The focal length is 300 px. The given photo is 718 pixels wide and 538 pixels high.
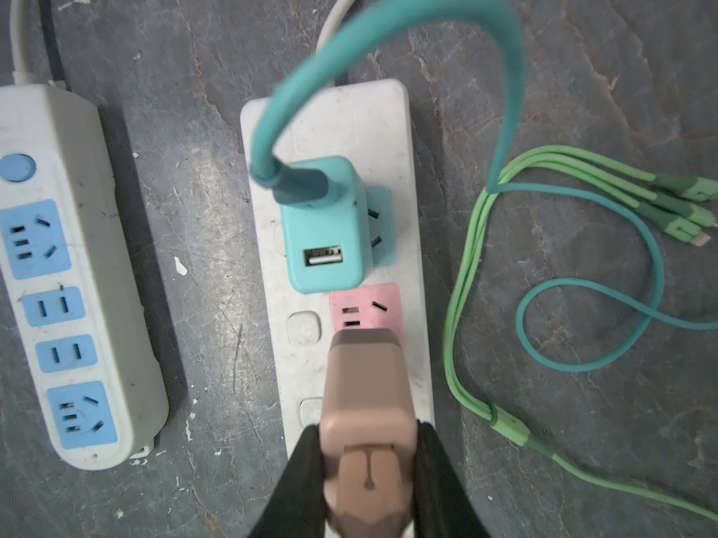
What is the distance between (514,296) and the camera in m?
0.169

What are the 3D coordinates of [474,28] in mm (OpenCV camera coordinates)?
(60, -117, 154)

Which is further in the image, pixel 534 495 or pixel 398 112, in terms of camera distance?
pixel 534 495

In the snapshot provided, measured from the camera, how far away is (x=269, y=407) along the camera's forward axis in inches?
7.43

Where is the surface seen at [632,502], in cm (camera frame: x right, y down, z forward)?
(16.4, 13.1, 17.7)

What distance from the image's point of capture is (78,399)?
166mm

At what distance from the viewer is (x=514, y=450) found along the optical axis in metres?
0.180

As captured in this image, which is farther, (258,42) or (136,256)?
(136,256)

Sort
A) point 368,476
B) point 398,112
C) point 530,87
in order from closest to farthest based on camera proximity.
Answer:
point 368,476
point 398,112
point 530,87

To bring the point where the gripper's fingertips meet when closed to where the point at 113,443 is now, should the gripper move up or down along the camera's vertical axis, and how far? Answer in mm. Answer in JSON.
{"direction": "down", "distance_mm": 39}

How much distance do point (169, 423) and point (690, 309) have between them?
313 mm

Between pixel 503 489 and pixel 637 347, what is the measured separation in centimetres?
11.0

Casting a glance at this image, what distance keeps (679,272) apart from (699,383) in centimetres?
6.1

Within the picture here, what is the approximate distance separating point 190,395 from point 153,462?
2.08 inches

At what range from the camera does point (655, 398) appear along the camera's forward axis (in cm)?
16.9

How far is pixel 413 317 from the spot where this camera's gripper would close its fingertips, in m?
0.062

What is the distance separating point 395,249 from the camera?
5.54 inches

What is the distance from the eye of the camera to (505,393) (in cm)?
17.6

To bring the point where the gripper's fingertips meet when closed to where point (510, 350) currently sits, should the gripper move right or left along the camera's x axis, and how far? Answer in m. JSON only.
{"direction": "right", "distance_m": 0.087}

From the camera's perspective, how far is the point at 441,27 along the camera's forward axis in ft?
0.510

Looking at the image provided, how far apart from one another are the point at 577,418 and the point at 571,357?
35 millimetres

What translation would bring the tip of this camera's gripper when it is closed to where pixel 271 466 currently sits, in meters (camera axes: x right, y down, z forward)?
(-0.056, 0.068, 0.099)

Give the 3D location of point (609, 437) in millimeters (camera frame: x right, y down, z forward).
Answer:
(147, 93, 174)

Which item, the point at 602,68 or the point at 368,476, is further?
the point at 602,68

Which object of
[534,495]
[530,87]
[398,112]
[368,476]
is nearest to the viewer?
[368,476]

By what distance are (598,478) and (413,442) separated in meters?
0.180

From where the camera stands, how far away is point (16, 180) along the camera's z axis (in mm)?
154
